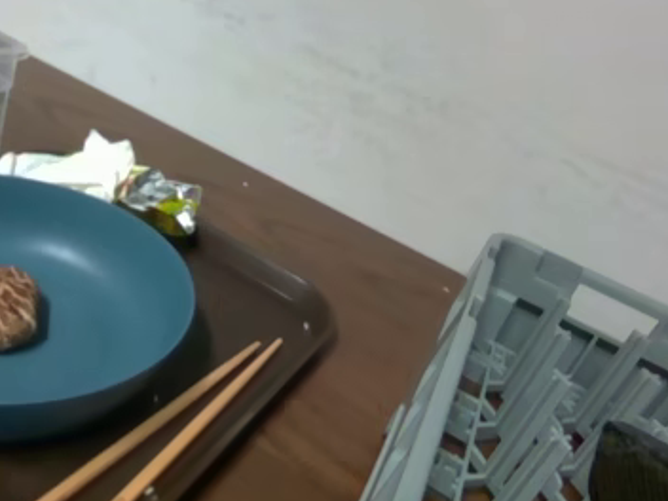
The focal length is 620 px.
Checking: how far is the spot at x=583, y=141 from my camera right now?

56.3 cm

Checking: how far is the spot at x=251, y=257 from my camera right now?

48.6 cm

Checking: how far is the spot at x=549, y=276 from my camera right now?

47.2 cm

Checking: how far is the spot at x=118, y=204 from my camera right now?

46.8 cm

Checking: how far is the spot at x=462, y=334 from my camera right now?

31.7 cm

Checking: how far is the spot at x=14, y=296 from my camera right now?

32.0 cm

